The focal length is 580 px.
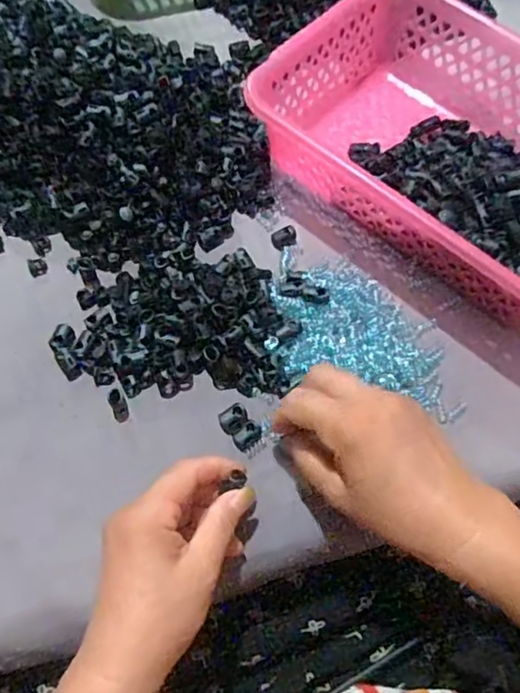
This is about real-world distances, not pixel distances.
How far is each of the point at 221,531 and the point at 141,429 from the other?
10.7 cm

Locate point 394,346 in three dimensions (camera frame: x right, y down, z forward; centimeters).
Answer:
(9.9, 0.1, 43.8)

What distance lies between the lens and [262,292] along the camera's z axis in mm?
441

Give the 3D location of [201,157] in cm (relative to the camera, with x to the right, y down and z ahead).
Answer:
(-4.9, -15.4, 48.1)

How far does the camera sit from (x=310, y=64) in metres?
0.501

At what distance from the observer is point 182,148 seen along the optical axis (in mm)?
474

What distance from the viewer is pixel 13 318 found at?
0.433 m

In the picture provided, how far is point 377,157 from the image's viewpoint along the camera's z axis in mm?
515

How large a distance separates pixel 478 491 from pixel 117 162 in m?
0.349

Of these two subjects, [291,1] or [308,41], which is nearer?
[308,41]

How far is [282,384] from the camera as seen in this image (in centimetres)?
41.6

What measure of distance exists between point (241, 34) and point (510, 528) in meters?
0.516

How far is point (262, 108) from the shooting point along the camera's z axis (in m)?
0.453

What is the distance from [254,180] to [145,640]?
360 mm

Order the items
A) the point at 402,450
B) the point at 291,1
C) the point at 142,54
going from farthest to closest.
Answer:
the point at 291,1 → the point at 142,54 → the point at 402,450

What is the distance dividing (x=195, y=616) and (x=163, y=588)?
26mm

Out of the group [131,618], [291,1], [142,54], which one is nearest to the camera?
[131,618]

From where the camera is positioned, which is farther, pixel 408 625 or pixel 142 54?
pixel 142 54

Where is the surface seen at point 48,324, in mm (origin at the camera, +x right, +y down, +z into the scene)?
(-161, -16, 433)

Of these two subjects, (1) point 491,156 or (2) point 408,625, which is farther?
(1) point 491,156

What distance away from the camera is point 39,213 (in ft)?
1.515

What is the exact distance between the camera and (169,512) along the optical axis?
31.3 cm

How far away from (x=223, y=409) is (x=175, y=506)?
11.0 centimetres
